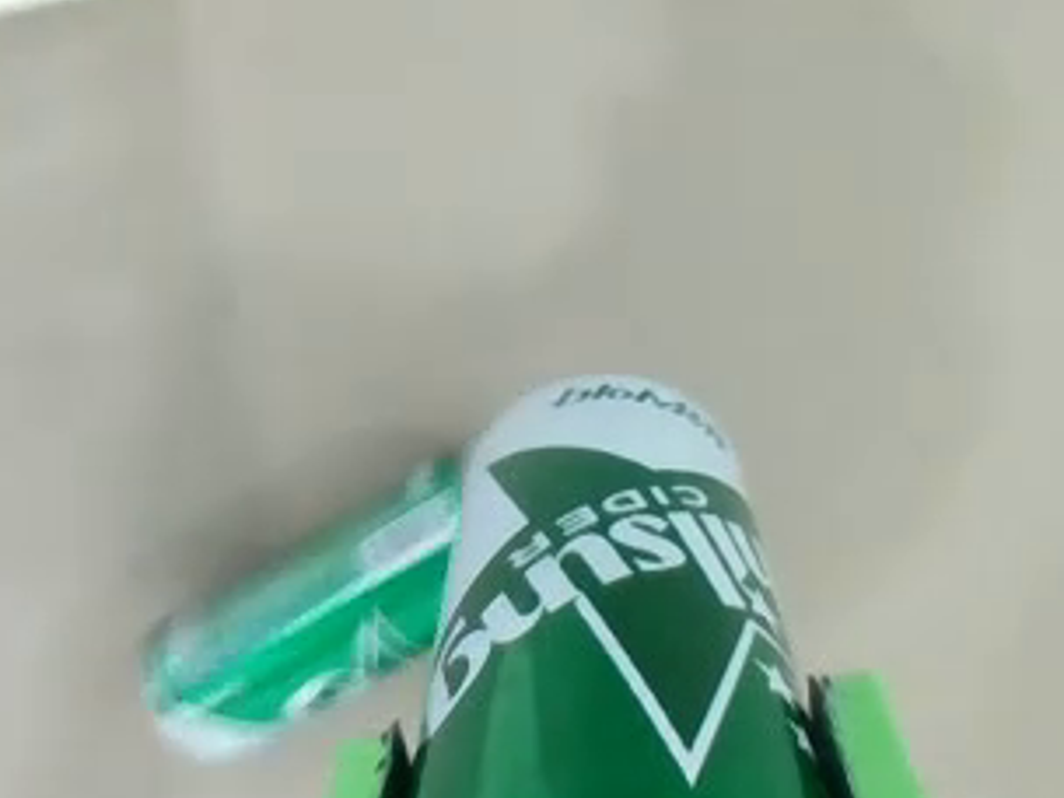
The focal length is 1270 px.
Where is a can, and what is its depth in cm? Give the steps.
Location: (344, 610)
Edge pixels: (285, 557), (361, 683)
Size in pixels = sqrt((361 - 285)^2 + (683 - 557)^2) = 147 px
True size ≈ 4.6 cm
Depth = focal length * true size / size in pixels = 1270 * 4.6 / 147 = 39.7 cm
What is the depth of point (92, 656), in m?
0.410
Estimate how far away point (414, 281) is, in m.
0.386
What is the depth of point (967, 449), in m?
0.413
